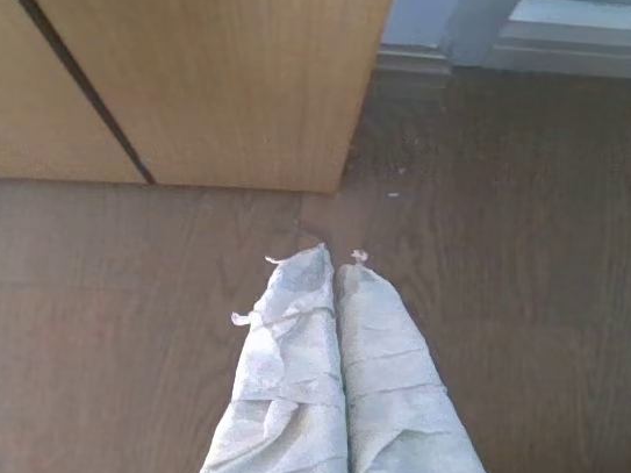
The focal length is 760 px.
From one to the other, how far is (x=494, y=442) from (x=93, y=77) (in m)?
0.457

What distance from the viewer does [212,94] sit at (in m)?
0.455

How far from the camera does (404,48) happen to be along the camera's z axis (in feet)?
2.136

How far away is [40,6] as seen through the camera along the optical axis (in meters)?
0.350

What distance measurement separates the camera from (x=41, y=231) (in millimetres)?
673

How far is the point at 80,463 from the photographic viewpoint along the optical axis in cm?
64.0

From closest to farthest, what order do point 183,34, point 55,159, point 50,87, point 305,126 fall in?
point 183,34 → point 50,87 → point 305,126 → point 55,159

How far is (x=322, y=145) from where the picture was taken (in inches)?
21.55

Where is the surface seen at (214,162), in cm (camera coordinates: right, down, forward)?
(-7.9, -5.7, 59.5)

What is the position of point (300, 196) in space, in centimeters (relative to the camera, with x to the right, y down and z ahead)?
(-1.5, -3.5, 69.8)

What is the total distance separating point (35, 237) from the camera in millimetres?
672

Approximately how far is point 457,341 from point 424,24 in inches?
10.54

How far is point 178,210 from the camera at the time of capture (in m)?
0.685

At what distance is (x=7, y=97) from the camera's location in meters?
0.464

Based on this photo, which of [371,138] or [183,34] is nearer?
[183,34]

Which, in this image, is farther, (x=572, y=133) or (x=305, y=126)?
(x=572, y=133)

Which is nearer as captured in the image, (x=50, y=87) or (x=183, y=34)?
(x=183, y=34)

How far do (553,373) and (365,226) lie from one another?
0.695 ft

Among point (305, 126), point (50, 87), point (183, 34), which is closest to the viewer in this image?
point (183, 34)

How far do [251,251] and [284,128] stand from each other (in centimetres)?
19.7

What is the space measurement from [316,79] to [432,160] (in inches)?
11.76

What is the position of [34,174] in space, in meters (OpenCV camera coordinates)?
(-0.246, -0.054, 0.653)

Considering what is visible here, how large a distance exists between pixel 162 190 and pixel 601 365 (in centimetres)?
42.2
